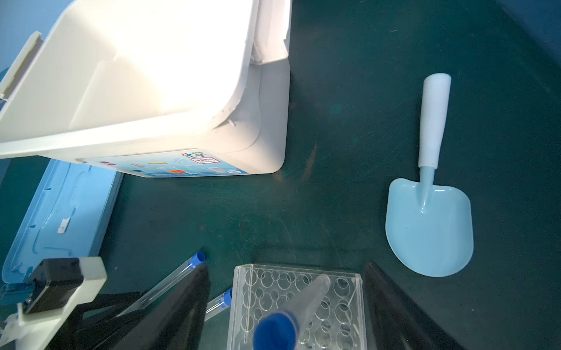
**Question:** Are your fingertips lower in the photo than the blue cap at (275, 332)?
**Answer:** No

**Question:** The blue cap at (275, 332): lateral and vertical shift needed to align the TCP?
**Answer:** Left: 0.1 inches, down: 0.2 inches

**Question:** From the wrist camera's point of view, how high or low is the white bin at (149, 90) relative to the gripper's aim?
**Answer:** Up: 1.2 inches

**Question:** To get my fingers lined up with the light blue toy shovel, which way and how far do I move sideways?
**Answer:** Right: 6.0 inches

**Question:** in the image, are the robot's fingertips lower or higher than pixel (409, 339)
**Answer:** Higher

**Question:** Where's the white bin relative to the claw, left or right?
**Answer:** Left

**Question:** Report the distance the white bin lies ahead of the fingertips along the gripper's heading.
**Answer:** About 13.2 inches

